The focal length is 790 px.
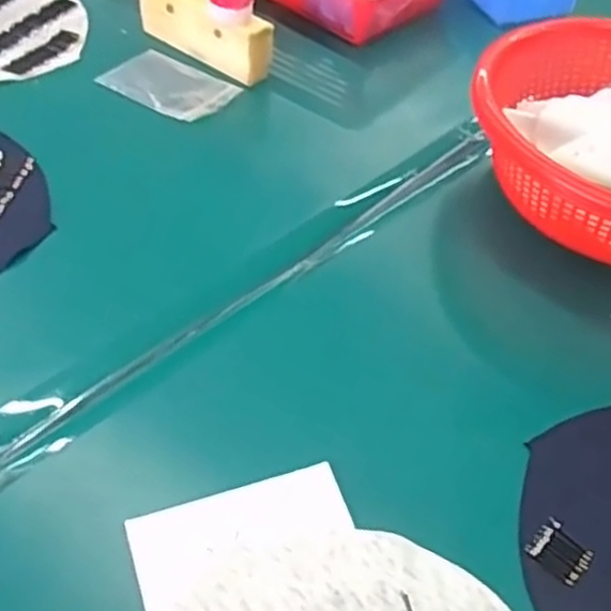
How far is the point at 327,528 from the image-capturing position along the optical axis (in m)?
0.36

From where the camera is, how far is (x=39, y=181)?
0.54 m

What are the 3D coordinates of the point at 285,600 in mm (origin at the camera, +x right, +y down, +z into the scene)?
(-8, 126, 334)

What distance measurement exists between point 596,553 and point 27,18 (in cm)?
59.6

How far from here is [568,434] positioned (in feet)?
1.33

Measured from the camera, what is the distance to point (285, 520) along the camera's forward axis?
0.36 m

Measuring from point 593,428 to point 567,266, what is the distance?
5.04 inches

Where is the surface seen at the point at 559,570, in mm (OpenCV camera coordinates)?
(117, 122, 349)

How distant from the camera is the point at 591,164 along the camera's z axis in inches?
20.09

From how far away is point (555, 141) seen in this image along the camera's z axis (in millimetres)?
517

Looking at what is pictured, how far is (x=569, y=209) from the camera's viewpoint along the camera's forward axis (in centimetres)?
46.8

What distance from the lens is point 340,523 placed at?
1.177 feet

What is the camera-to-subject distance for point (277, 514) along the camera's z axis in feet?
1.19

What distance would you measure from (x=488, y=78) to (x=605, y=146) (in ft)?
0.29

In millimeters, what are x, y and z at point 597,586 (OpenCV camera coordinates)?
(133, 128, 344)
